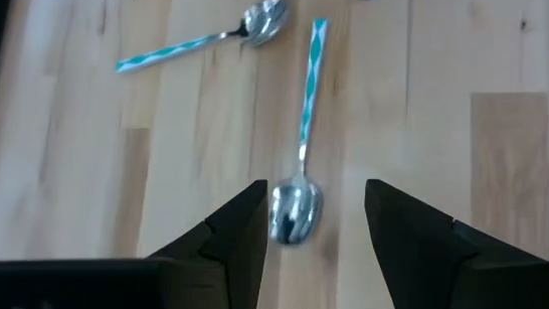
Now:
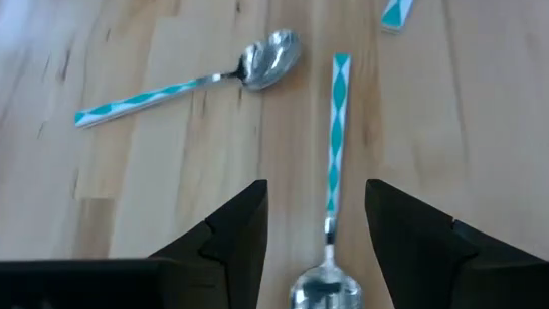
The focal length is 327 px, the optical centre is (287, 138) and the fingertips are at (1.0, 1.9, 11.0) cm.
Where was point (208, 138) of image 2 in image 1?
[217, 83]
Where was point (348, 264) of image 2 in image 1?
[313, 177]
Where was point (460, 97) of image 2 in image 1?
[409, 56]
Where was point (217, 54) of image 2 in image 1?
[222, 15]
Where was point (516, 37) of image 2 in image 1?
[463, 6]
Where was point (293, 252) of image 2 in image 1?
[276, 172]
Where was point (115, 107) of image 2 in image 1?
[146, 58]
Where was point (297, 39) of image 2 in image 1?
[285, 5]
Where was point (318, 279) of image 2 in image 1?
[290, 185]
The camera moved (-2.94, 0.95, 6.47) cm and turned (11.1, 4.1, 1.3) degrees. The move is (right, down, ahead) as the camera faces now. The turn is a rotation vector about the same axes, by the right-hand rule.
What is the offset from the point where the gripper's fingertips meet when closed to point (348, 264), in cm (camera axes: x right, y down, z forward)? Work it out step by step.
In image 1: (313, 177)
Lens distortion: small
With the camera's turn undone = (313, 177) rotated by (-11.1, -4.1, -1.3) degrees = (292, 243)
Parallax in x = 292 - 348 = -56 px
Pixels from centre = 292 - 287 = 5 px
Depth = (focal length * move right - pixels from centre * move ahead) / parallax = (327 * (-2.94) - 5 * 6.47) / (-56) = (-961.38 - 32.35) / (-56) = -993.73 / (-56) = 17.7 cm
Right of the camera = (x - centre x) * depth / focal length = (348 - 287) * 17.7 / 327 = 3.3 cm
Down from the camera = (y - centre y) * depth / focal length = (264 - 138) * 17.7 / 327 = 6.8 cm
From the fingertips = (right, down, depth) - fingertips = (3.3, 6.8, 17.7) - (1.0, 1.9, 11.0) = (2.3, 4.9, 6.7) cm
Between the fingers? no
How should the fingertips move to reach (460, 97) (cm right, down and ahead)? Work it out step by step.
In image 1: (409, 56)
Lens distortion: small
With the camera's turn undone = (409, 56) rotated by (-11.1, -4.1, -1.3) degrees = (379, 120)
Parallax in x = 379 - 460 = -81 px
Pixels from centre = 379 - 287 = 92 px
Depth = (focal length * move right - pixels from centre * move ahead) / parallax = (327 * (-2.94) - 92 * 6.47) / (-81) = (-961.38 - 595.24) / (-81) = -1556.62 / (-81) = 19.2 cm
Right of the camera = (x - centre x) * depth / focal length = (460 - 287) * 19.2 / 327 = 10.2 cm
Down from the camera = (y - centre y) * depth / focal length = (97 - 138) * 19.2 / 327 = -2.4 cm
From the fingertips = (right, down, depth) - fingertips = (10.2, -2.4, 19.2) - (1.0, 1.9, 11.0) = (9.2, -4.3, 8.2) cm
Between the fingers? no
